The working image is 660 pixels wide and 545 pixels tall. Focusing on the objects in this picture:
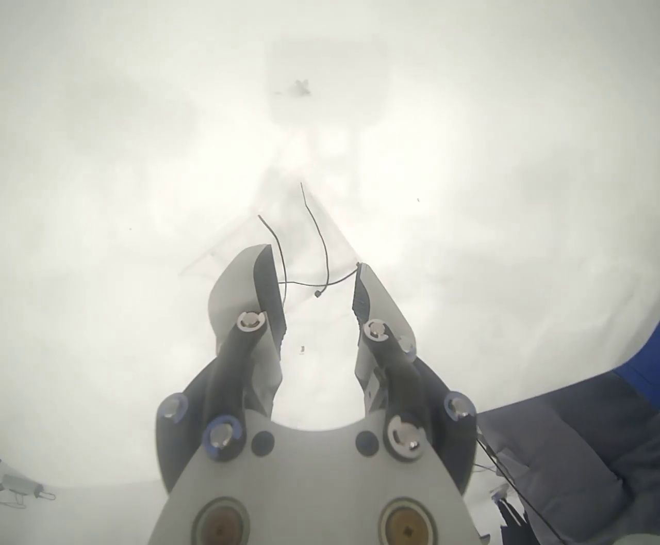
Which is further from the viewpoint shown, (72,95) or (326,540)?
(72,95)

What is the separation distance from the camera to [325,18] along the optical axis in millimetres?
125

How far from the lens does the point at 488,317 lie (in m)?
0.25

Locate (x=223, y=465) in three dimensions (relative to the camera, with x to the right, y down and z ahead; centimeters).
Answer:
(-2.2, 4.4, 5.4)

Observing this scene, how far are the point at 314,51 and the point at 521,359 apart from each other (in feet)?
1.25

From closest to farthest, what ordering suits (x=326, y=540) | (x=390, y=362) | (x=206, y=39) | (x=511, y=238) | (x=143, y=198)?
(x=326, y=540) → (x=390, y=362) → (x=206, y=39) → (x=143, y=198) → (x=511, y=238)

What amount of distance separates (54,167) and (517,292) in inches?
15.30

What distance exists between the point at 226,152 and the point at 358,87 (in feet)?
0.29

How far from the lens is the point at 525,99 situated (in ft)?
0.51

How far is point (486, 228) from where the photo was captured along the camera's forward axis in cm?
20.1

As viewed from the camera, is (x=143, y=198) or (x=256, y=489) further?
(x=143, y=198)

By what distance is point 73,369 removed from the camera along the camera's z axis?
0.22 metres

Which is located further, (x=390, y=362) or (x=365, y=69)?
(x=365, y=69)

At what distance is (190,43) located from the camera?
0.12m

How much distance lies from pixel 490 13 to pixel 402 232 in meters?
0.14

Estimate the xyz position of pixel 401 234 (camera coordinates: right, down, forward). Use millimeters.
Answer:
(64, -30, 194)

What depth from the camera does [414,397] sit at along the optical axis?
69 mm

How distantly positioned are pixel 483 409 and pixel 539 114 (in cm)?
36.6

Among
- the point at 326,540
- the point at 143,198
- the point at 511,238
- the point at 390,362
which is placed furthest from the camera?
the point at 511,238

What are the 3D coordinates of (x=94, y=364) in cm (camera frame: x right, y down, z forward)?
(-21.5, 8.7, 22.2)

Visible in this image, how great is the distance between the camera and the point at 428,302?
231 millimetres

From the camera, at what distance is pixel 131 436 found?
0.28 m

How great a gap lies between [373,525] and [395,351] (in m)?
0.05
